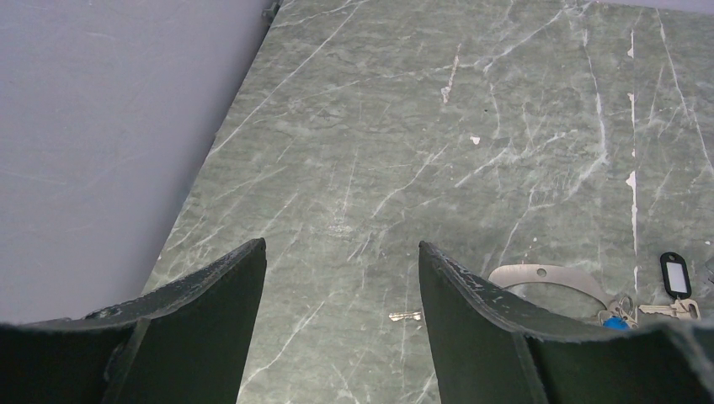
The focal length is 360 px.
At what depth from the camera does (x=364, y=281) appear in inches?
15.19

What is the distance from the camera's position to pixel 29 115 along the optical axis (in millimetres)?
278

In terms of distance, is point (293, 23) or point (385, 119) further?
point (293, 23)

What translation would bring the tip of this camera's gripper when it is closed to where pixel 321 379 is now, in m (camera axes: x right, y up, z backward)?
(-0.028, -0.153, -0.203)

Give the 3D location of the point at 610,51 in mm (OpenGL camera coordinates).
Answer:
(340, 204, -479)

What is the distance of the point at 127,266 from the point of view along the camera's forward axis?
0.400 m

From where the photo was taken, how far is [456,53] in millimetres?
498

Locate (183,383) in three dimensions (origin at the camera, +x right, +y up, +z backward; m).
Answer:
(-0.038, -0.039, -0.079)

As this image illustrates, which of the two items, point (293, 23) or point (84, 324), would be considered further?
point (293, 23)

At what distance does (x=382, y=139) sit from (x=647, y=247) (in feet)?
1.017

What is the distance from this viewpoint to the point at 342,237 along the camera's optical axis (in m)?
0.407

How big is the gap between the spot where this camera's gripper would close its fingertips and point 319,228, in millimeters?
266

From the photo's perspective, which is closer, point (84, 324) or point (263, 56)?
point (84, 324)

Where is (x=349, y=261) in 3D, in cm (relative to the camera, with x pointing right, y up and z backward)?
(-0.7, -6.2, -39.6)

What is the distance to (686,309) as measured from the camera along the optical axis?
349mm

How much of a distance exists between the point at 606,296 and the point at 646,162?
0.172 meters

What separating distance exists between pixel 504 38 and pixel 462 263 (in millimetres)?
330

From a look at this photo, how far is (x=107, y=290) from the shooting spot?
38.5 centimetres

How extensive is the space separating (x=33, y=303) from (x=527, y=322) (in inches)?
15.81

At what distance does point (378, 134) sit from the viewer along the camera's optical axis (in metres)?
0.456

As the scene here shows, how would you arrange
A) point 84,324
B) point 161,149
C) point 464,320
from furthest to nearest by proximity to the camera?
1. point 161,149
2. point 464,320
3. point 84,324

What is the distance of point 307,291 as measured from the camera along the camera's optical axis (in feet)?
1.267

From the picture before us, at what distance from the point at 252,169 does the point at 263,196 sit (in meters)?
0.041

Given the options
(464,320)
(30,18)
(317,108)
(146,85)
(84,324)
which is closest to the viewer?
(84,324)

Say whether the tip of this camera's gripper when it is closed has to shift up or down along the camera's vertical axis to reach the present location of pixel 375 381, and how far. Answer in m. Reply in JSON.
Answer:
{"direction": "down", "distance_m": 0.153}

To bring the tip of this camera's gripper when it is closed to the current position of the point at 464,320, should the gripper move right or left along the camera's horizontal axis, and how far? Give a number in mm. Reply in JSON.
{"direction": "right", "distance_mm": 32}

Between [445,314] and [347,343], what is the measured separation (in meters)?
0.282
